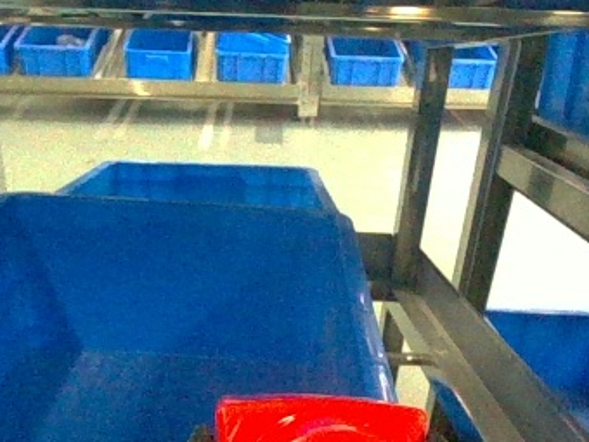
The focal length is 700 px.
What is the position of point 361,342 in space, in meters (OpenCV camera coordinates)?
(0.038, 0.072, 0.408)

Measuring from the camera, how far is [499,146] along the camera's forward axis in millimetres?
1005

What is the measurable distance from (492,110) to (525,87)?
0.165 ft

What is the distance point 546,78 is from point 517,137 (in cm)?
10.3

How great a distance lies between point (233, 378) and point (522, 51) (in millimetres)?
599

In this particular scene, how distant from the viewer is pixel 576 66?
39.33 inches

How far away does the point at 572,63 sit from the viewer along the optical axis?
3.309ft

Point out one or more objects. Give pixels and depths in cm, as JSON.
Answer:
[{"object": "shelf", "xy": [492, 193], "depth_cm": 102.3}, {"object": "large dark blue crate", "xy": [35, 389], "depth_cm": 61.2}]

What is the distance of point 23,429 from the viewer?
558 mm

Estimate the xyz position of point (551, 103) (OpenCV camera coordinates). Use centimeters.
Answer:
(35.8, -16.2, 102.2)

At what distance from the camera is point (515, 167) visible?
97.4 cm

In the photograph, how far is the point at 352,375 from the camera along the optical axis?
41.0cm

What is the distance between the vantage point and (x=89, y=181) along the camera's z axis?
92.7 cm

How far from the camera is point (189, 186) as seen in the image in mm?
1073
